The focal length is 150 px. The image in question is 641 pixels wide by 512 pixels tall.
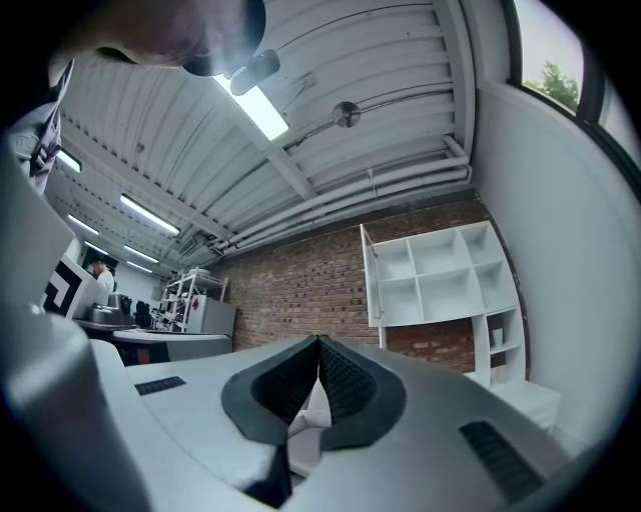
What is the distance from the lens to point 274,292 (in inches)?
77.30

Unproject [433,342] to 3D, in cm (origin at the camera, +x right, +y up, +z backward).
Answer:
(91.4, -66.9, -96.9)

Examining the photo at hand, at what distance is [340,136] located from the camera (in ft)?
4.23

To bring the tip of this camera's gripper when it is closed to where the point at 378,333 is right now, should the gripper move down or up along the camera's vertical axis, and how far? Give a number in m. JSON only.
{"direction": "down", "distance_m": 0.596}

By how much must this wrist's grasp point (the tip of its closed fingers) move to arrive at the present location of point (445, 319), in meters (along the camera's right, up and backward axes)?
(0.938, -0.391, -0.791)

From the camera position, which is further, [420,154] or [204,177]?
[204,177]

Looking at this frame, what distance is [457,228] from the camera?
0.93 metres

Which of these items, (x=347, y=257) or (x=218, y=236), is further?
(x=218, y=236)

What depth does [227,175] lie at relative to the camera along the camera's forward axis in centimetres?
165.2

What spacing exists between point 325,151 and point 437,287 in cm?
172.9

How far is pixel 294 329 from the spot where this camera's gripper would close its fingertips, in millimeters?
1694

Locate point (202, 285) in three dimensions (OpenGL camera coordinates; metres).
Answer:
(-2.307, -0.499, -2.519)

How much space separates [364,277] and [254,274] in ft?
5.64

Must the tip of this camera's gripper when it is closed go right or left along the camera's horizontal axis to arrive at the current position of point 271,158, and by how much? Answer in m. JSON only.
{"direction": "left", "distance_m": 0.480}

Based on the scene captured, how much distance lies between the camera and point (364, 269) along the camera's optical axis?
59.76 inches

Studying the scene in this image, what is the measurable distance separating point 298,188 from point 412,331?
1845 mm

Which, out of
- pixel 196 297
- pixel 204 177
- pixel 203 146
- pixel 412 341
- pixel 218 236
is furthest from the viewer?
pixel 218 236

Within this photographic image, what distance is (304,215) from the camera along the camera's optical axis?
1.84 metres

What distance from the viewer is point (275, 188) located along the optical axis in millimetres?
1904

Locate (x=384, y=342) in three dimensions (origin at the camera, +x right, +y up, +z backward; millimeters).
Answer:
(470, -608, -987)

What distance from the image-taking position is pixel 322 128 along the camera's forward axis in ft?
4.02

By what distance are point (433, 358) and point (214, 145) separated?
2.99 metres

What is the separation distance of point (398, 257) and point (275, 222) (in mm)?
1647

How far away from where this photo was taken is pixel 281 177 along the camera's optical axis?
5.735 ft

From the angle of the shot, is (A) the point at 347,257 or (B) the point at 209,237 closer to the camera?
(A) the point at 347,257

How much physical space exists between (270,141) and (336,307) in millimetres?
1746

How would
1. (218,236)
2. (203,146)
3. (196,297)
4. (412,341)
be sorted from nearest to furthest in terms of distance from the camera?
(412,341), (203,146), (196,297), (218,236)
